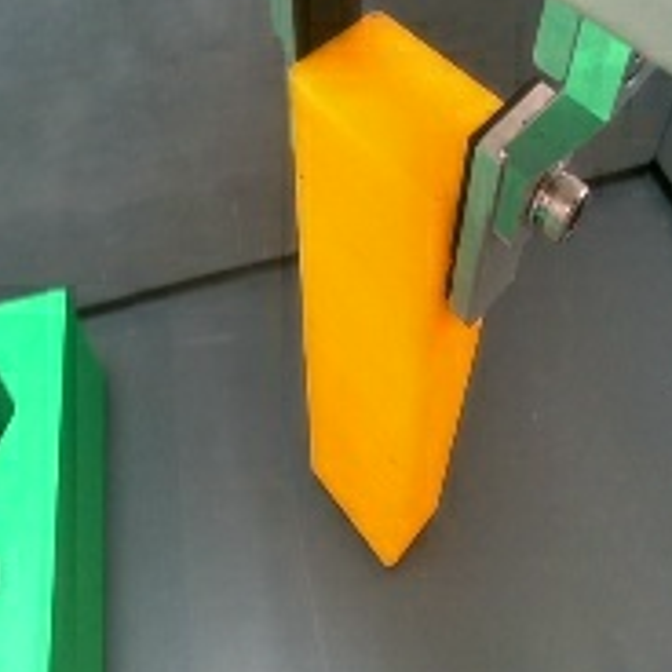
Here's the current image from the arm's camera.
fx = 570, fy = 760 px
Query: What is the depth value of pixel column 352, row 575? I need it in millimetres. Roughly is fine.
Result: approx. 240mm
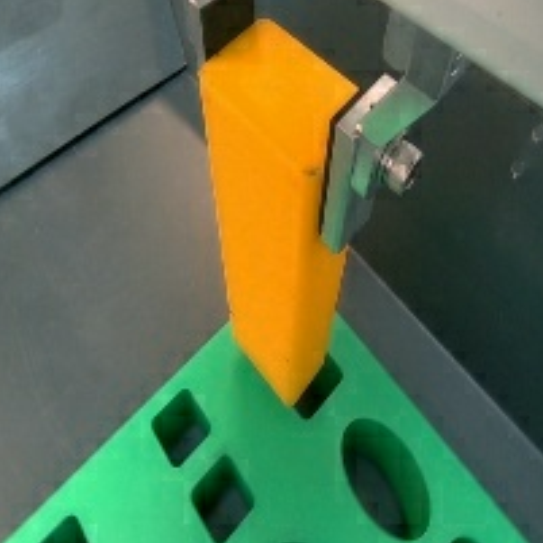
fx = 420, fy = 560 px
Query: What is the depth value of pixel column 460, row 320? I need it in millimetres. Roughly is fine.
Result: approx. 313mm
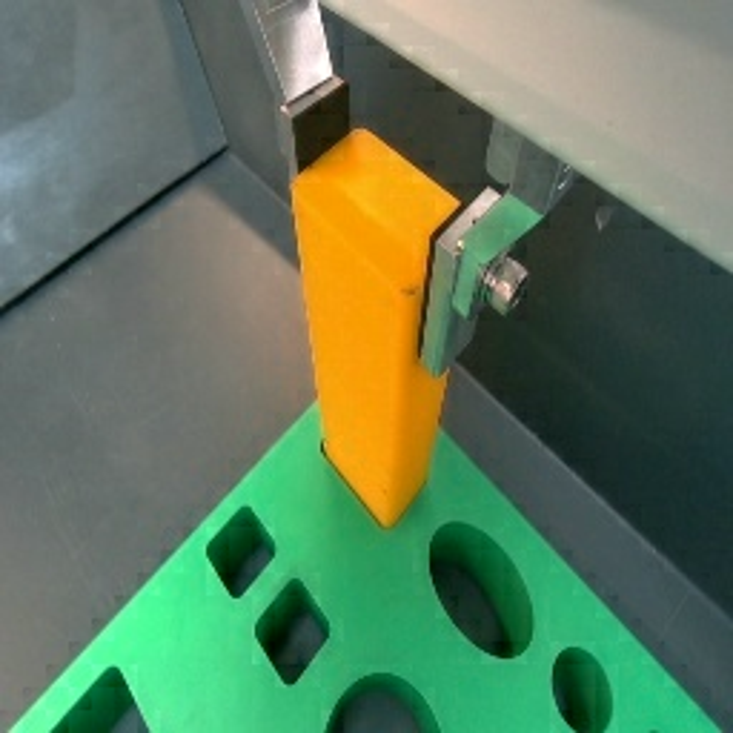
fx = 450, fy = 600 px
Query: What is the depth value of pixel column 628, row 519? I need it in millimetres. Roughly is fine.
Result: approx. 283mm
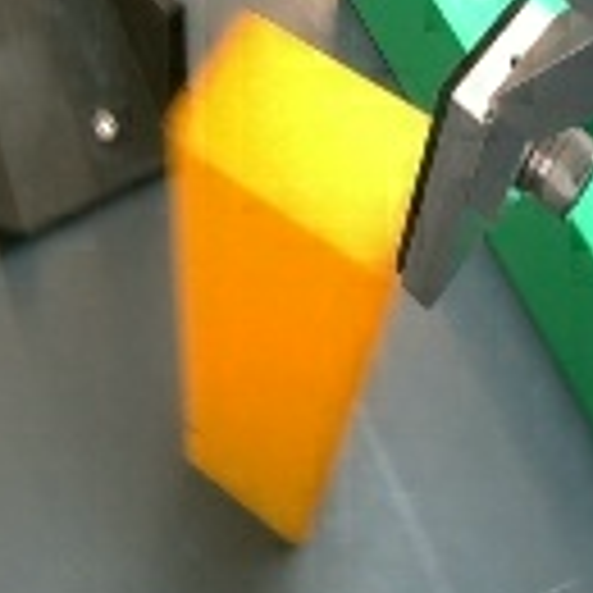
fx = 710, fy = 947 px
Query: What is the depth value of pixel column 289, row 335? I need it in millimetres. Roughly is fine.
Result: approx. 166mm
